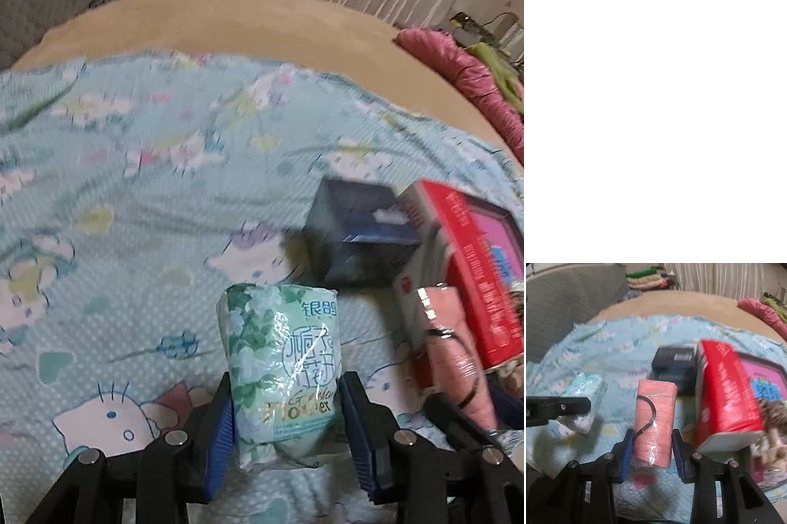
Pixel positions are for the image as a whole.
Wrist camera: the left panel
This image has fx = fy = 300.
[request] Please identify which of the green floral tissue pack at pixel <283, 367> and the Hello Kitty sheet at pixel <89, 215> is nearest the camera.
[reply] the green floral tissue pack
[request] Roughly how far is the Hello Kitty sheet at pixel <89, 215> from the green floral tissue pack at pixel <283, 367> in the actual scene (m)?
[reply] about 0.230 meters
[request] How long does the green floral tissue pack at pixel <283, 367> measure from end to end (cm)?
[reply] about 6.7 centimeters
